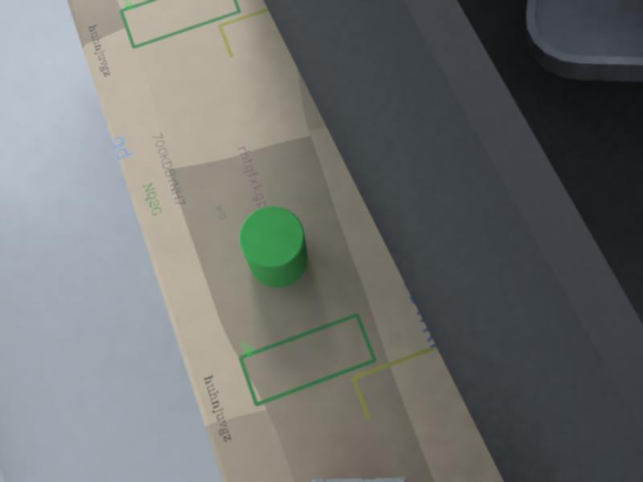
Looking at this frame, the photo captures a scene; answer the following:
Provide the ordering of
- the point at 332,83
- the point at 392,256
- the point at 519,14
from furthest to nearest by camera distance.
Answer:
the point at 519,14
the point at 392,256
the point at 332,83

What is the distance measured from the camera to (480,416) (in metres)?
0.317

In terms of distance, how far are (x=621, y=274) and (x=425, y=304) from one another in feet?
0.273

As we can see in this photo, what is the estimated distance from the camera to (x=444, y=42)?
0.626ft

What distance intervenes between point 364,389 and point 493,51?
0.509 feet

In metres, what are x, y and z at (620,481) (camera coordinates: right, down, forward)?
(0.066, 0.053, 0.192)

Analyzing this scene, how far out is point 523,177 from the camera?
0.182 m

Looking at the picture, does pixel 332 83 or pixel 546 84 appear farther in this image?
pixel 546 84

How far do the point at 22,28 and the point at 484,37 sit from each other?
98.6cm

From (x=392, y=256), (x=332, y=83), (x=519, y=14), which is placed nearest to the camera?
(x=332, y=83)

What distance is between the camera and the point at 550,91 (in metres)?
0.369

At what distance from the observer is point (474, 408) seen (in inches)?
12.64

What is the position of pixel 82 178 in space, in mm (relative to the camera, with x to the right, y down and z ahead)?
(-314, -82, 1145)

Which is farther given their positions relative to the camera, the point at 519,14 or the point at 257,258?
the point at 519,14

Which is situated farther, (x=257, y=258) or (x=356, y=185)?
(x=356, y=185)

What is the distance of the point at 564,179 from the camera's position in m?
0.358

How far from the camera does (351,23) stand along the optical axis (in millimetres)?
250

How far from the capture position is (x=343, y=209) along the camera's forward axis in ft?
1.180

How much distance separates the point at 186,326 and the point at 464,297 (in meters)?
0.131

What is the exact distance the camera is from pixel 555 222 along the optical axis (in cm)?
17.9

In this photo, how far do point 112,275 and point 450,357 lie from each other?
844mm

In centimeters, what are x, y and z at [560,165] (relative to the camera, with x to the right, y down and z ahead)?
(9.9, -3.1, 36.0)

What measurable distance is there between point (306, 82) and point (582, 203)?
125 millimetres
